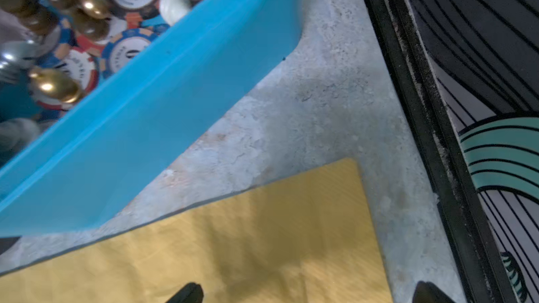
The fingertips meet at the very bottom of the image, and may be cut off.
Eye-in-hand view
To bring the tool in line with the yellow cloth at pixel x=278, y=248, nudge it left.
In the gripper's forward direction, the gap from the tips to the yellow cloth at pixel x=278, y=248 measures 1.4 inches.
